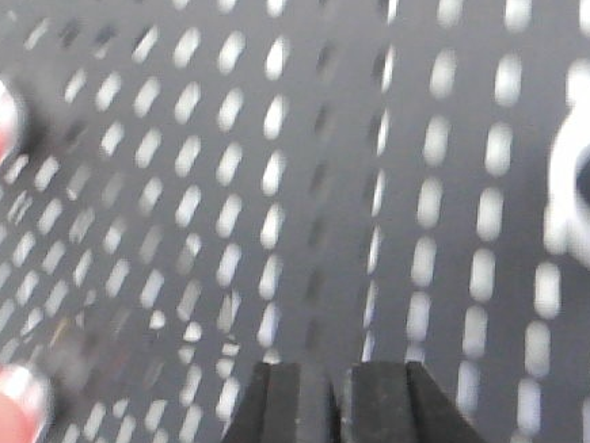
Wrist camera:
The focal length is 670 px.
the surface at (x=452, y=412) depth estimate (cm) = 9.3
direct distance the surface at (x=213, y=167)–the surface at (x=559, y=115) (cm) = 10.8
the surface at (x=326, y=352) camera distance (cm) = 21.3
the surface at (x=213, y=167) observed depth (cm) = 22.0
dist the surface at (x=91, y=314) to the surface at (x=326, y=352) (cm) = 10.6
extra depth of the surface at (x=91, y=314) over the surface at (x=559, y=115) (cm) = 10.6
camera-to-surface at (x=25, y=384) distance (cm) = 28.5
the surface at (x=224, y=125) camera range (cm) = 21.5
